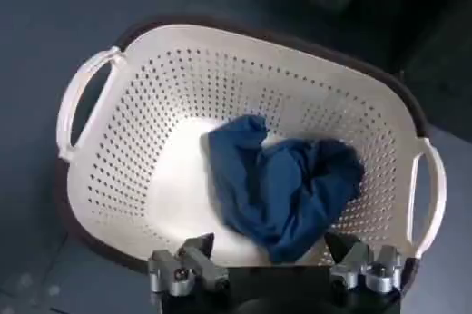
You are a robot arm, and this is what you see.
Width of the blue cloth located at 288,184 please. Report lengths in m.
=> 0.259m
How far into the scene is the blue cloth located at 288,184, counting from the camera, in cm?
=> 46.9cm
